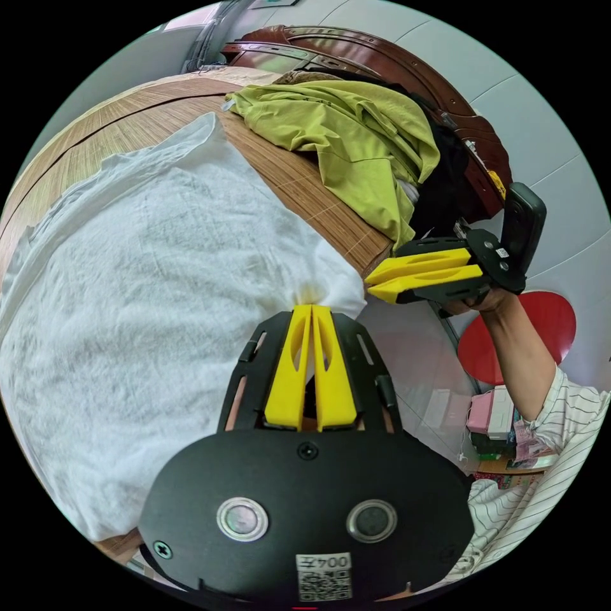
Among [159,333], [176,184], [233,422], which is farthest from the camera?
[176,184]

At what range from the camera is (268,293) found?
180mm

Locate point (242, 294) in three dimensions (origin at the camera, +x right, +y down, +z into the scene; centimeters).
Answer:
(-6.4, -1.6, 17.0)

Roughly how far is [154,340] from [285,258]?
0.16m

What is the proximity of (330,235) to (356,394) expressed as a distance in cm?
26.5

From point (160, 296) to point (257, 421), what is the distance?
0.15 m

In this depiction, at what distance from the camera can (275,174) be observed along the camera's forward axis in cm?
28.0

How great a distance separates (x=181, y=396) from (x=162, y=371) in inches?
1.12

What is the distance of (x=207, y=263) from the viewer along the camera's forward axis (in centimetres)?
16.3

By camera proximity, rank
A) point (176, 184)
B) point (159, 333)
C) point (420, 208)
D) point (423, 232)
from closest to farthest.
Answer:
point (159, 333) → point (176, 184) → point (420, 208) → point (423, 232)

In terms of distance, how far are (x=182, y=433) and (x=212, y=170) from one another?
32.1 centimetres

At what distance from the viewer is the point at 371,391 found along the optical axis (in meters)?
0.07

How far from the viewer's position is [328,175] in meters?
0.30

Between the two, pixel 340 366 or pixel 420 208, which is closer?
pixel 340 366

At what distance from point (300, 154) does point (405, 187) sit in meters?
0.31

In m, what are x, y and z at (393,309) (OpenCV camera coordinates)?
(0.676, -0.008, 1.321)

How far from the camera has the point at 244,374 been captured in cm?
7.5

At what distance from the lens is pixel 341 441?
0.05 m

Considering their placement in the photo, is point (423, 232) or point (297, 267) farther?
point (423, 232)

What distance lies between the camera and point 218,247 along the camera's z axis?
0.564 ft

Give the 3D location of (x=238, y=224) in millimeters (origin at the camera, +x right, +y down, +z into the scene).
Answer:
(-80, -100, 187)

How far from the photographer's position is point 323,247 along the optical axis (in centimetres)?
22.8

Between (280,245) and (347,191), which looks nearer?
(280,245)
